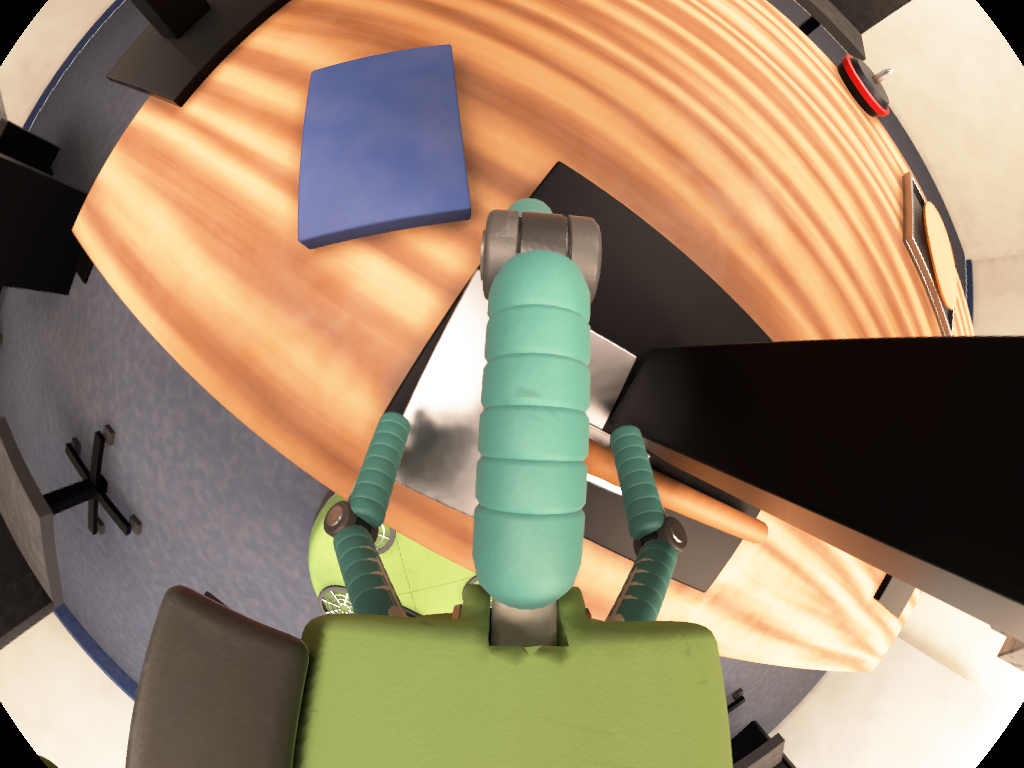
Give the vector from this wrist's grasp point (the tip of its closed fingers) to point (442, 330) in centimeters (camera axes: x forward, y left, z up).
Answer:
(5.2, 3.7, 2.5)

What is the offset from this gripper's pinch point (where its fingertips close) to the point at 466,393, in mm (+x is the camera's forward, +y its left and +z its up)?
(52, 24, -7)

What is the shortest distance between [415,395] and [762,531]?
0.758 ft

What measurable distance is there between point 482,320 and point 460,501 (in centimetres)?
9.6

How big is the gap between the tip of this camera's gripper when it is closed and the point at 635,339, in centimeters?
9.6

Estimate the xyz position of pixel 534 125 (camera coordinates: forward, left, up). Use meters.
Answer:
(0.196, -0.015, 0.169)

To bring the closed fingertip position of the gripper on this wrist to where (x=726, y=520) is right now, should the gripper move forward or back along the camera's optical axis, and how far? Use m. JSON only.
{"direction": "forward", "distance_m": 0.047}

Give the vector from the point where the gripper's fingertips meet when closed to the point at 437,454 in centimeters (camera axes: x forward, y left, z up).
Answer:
(5.2, 4.0, -3.9)

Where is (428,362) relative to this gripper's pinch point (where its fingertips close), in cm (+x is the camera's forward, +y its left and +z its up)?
(4.9, 4.4, 0.8)

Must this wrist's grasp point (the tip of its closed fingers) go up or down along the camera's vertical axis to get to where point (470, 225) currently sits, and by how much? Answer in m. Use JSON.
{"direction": "up", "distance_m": 0.089}

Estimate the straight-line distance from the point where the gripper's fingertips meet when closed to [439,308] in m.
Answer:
0.09

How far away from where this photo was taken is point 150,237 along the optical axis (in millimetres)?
164

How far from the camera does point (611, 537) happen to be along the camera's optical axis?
0.661ft

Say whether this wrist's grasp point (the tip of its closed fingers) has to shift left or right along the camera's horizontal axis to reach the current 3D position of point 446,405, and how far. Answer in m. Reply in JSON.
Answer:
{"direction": "left", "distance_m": 0.035}

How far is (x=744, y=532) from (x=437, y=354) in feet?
0.70

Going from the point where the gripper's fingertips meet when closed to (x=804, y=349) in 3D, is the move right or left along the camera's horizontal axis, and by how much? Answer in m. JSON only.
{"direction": "right", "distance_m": 0.089}

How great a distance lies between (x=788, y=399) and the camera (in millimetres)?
85

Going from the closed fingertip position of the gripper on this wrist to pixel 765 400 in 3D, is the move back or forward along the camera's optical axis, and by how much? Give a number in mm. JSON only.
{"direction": "back", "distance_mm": 37}

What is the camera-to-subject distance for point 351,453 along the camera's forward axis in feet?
0.64

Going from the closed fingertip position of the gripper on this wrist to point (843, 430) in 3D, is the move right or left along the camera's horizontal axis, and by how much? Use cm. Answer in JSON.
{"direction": "right", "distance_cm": 7.9}
